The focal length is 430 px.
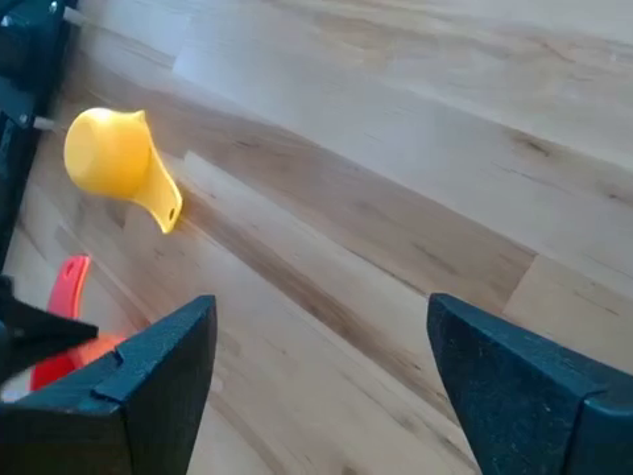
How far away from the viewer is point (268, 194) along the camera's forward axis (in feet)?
0.88

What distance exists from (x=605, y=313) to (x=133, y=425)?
0.18 metres

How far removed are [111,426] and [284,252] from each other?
0.21 meters

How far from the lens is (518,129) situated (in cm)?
19.6

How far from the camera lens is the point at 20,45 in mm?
381

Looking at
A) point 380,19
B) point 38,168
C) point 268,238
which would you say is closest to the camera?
point 380,19

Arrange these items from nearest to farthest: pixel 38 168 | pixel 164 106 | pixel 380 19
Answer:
pixel 380 19, pixel 164 106, pixel 38 168

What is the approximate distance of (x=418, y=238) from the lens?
21.8 centimetres

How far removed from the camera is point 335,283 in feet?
0.79

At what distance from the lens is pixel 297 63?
0.850 ft

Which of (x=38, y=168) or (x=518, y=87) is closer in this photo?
(x=518, y=87)

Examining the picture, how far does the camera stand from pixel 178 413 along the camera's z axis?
7.7cm

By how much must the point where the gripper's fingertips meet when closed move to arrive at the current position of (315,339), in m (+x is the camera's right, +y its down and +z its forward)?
(-0.003, 0.040, 0.136)

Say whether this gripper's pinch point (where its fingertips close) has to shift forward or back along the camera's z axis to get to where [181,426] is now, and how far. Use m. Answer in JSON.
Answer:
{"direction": "back", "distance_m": 0.031}

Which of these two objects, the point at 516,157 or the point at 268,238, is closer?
the point at 516,157

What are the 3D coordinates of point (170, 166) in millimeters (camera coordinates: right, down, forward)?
(-111, -54, 316)

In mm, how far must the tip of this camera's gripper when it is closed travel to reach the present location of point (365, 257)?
125

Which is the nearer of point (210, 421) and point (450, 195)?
point (450, 195)

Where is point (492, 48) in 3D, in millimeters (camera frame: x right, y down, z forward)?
(81, -88, 203)

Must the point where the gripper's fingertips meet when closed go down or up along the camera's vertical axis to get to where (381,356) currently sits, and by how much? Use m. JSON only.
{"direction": "down", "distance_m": 0.044}

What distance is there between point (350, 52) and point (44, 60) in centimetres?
32.0

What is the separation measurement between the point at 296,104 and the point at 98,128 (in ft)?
0.51

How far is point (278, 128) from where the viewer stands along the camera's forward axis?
0.26 m

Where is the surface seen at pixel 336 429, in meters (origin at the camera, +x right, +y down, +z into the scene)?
(0.011, 0.106, 0.237)

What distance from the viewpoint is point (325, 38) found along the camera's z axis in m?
0.25

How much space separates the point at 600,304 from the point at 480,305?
4.5cm

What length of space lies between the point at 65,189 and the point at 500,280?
386mm
